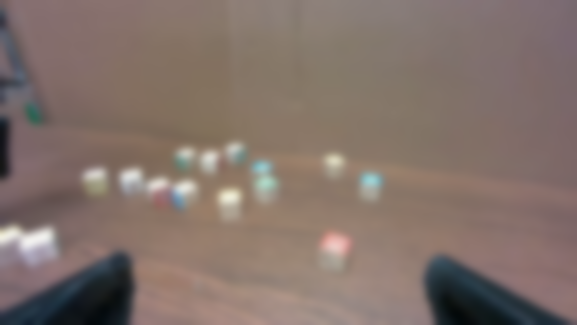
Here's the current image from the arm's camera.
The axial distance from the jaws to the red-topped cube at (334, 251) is 183 mm.
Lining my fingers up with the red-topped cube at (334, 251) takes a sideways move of 52 mm to the right.
